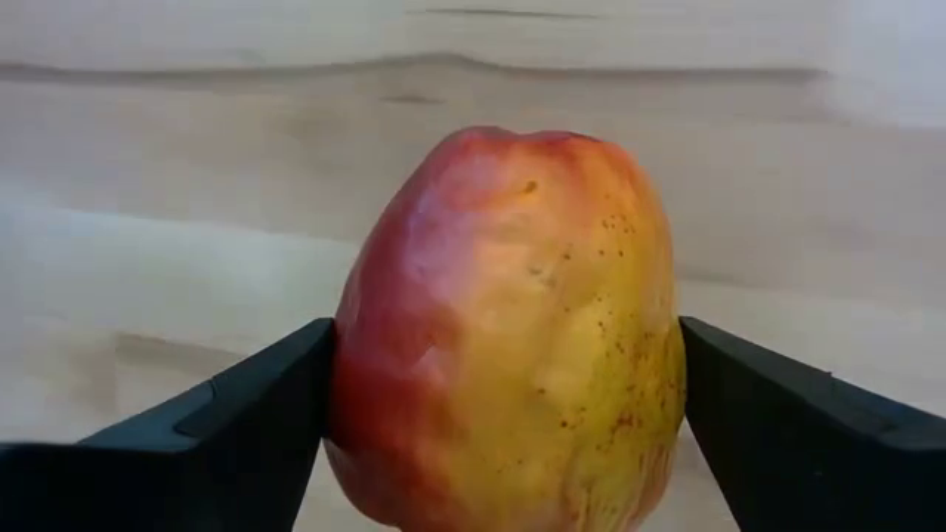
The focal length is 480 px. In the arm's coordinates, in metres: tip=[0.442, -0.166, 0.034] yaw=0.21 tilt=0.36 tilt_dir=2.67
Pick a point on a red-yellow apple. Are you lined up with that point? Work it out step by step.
Red-yellow apple: at (503, 340)
Spot straight below the gripper: (518, 347)
Offset right in the image ~ 0.003 m
Offset up in the image ~ 0.011 m
Image right, in the arm's axes = (cos(yaw), sin(yaw)) = (cos(0.21), sin(0.21)) = (0.978, 0.208)
Image up, in the arm's axes = (-sin(yaw), cos(yaw)) = (-0.208, 0.978)
Move = offset right * image right + offset up * image up = 0.003 * (0.978, 0.208) + 0.011 * (-0.208, 0.978) = (0.001, 0.011) m
Target = tip + move = (0.442, -0.166) + (0.001, 0.011) = (0.443, -0.155) m
Distance to move = sqrt(0.001**2 + 0.011**2) = 0.011 m
Lined up (within 0.02 m)? 0.011 < 0.02, so yes
